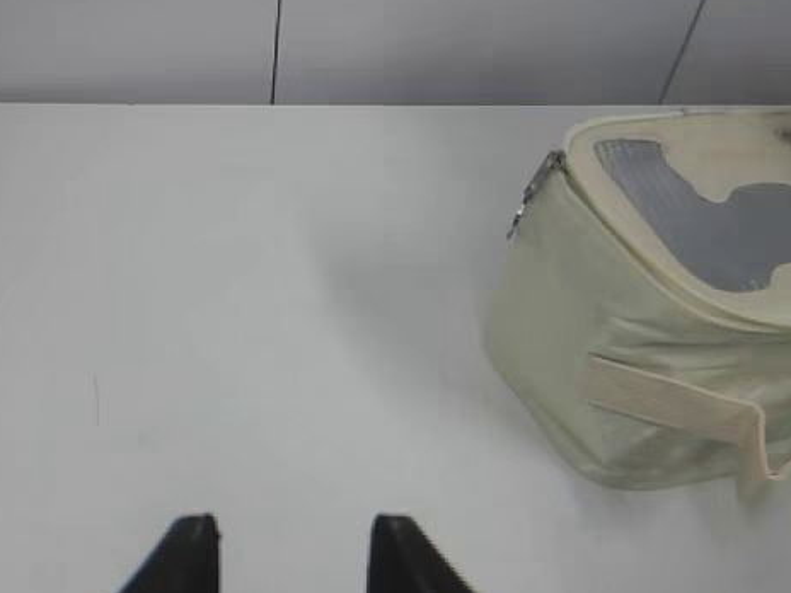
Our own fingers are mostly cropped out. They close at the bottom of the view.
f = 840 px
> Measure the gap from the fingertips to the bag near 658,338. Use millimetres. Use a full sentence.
The gap from the gripper tips to the bag near 658,338 is around 301 mm.
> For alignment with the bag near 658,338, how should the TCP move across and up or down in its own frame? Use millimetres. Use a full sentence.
The in-plane displacement from the gripper axis to the bag near 658,338 amounts to 163 mm right and 54 mm down.
